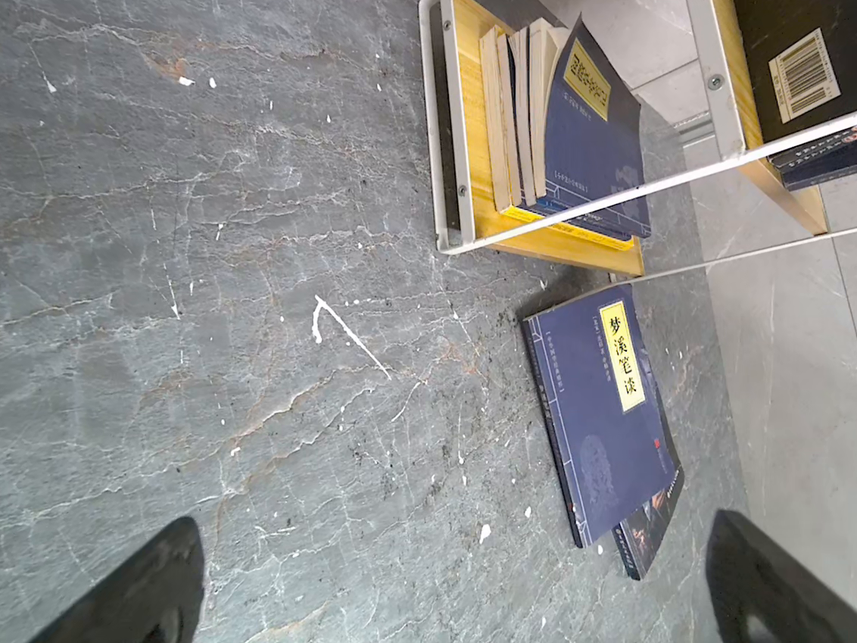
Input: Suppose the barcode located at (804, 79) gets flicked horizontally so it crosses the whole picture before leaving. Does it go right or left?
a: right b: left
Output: b
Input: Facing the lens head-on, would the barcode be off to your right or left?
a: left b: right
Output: a
